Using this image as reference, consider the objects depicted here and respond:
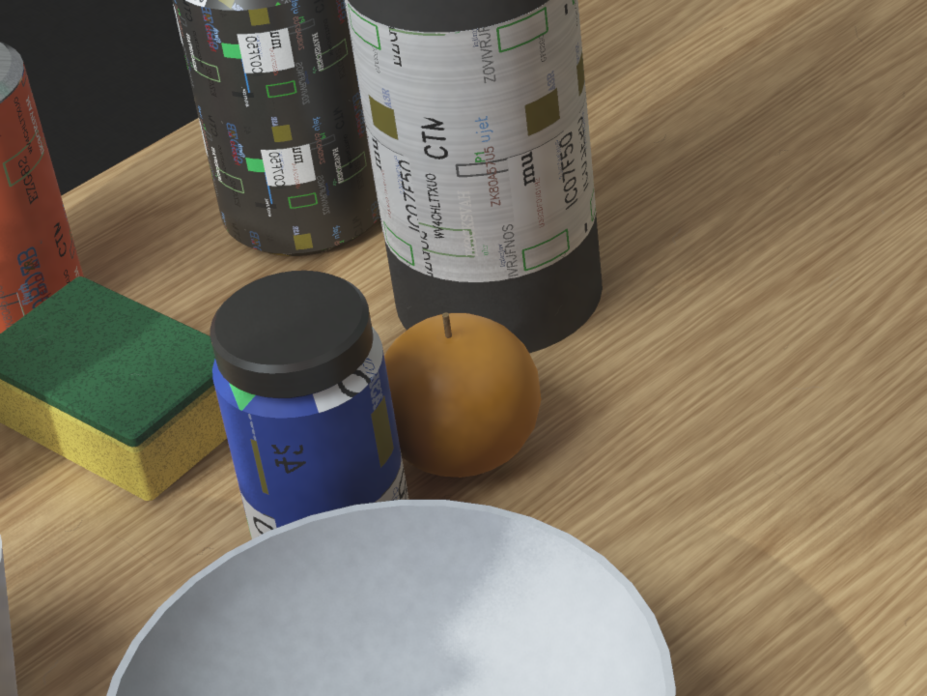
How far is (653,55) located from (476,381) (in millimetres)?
306

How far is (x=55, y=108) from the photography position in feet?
7.25

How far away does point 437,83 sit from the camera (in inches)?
31.18

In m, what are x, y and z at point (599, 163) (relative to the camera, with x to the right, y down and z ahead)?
(0.061, -0.083, 0.972)

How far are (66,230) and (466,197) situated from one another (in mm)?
189

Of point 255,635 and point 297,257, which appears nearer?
point 255,635

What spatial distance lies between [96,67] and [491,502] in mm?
1549

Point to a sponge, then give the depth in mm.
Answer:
(111,387), 832 mm

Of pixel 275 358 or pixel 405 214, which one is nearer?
pixel 275 358

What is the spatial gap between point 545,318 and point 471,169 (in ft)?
0.27

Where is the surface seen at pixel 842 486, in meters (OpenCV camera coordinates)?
(0.141, 0.051, 0.797)

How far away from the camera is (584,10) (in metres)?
1.08

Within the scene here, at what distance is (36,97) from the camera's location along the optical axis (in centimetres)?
223.3

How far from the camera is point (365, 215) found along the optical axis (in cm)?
93.9

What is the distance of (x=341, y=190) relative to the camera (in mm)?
922

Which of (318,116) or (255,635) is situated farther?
(318,116)

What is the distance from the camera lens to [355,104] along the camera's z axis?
907 mm

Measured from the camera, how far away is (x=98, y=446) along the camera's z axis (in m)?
0.83
